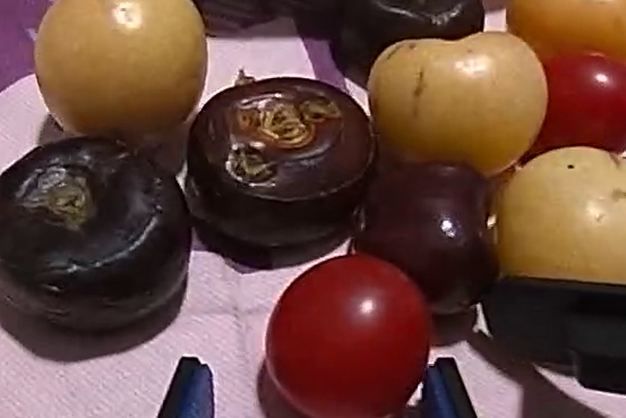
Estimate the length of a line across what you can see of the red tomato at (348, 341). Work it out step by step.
True size ≈ 3.0 cm
Edges: (305, 416), (393, 265)
Size in pixels = √((393 − 305)² + (416 − 265)²) = 175 px
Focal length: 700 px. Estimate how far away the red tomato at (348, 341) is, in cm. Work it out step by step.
Distance from the camera = focal length × true size / size in pixels = 700 × 3.0 / 175 = 12.0 cm
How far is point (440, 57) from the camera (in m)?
0.146
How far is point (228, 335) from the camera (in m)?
0.137
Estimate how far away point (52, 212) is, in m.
0.123
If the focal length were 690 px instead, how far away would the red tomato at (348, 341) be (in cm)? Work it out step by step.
Distance from the camera = focal length × true size / size in pixels = 690 × 3.0 / 175 = 11.8 cm
